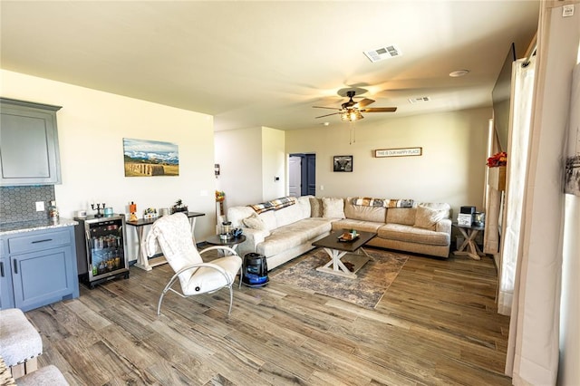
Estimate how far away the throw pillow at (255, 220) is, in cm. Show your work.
Edge pixels: (242, 221), (263, 221)
Real size ≈ 34.9 cm
Apparent size = 263 − 242 = 21 px
Focal length ≈ 260 px
Distance from the camera = focal length × real size ÷ apparent size = 260 × 34.9 ÷ 21 = 432.1 cm
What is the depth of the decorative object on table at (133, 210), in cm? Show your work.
Edge pixels: (132, 201), (133, 221)
Real size ≈ 31.6 cm
Apparent size = √((133 − 132)² + (221 − 201)²) = 20 px
Distance from the camera = focal length × real size ÷ apparent size = 260 × 31.6 ÷ 20 = 410.8 cm
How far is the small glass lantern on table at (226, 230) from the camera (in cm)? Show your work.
Edge pixels: (226, 221), (226, 240)
Real size ≈ 28.2 cm
Apparent size = 240 − 221 = 19 px
Distance from the camera = focal length × real size ÷ apparent size = 260 × 28.2 ÷ 19 = 385.9 cm
